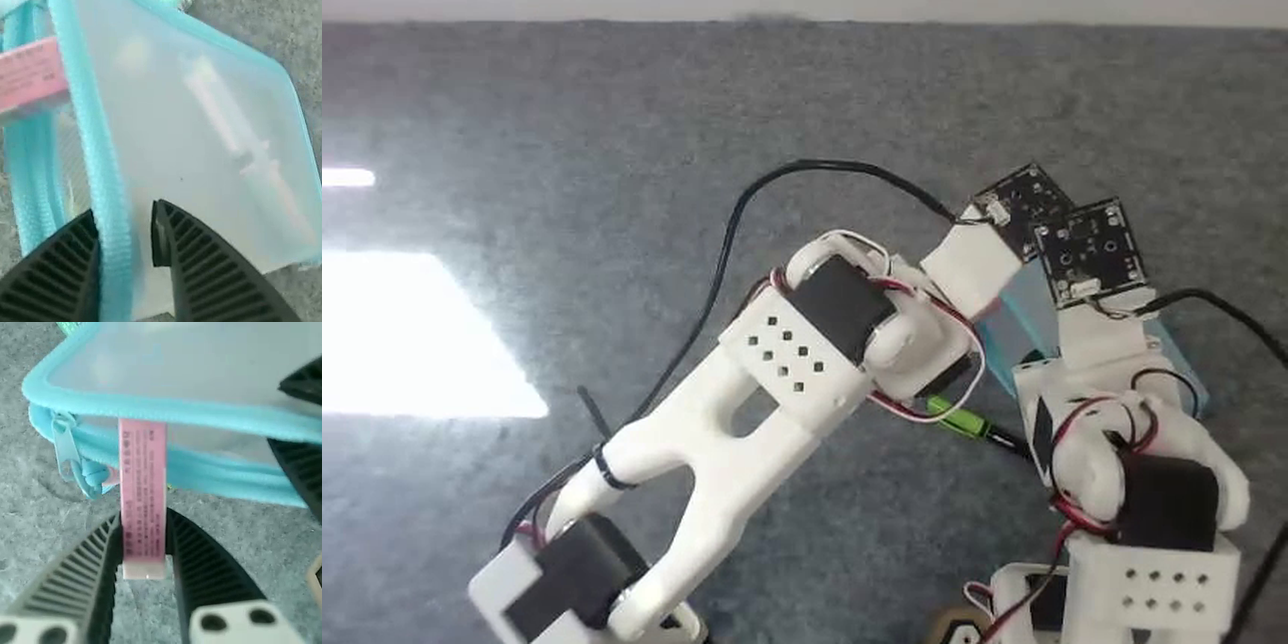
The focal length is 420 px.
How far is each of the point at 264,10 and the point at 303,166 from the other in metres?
0.114

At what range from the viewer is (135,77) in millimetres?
163

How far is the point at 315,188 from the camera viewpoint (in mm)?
273

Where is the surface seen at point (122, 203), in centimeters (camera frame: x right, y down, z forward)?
(-1.1, 1.2, 12.0)

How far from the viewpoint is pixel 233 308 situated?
89 millimetres

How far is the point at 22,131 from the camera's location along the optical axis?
13.5cm

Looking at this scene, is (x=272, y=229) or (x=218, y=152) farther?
(x=272, y=229)

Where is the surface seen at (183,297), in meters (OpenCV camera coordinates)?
(0.005, 0.029, 0.092)

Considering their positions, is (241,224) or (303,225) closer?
(241,224)

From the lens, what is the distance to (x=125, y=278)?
0.381 feet

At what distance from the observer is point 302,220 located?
254 millimetres

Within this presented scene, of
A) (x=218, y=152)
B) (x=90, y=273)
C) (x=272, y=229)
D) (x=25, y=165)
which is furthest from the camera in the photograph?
(x=272, y=229)

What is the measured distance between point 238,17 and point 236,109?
96 mm

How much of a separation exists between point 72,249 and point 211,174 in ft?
0.359

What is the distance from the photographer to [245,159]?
22.7cm

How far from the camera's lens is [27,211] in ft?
0.437

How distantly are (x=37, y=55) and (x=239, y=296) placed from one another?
8.3 cm

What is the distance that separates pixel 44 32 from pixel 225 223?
127mm

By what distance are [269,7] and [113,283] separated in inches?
9.71

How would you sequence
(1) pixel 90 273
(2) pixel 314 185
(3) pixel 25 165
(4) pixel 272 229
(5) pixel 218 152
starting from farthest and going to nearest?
1. (2) pixel 314 185
2. (4) pixel 272 229
3. (5) pixel 218 152
4. (3) pixel 25 165
5. (1) pixel 90 273

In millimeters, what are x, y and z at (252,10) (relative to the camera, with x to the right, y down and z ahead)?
(64, -105, 293)

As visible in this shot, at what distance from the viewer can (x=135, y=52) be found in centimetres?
16.4

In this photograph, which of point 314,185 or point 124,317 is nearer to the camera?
point 124,317
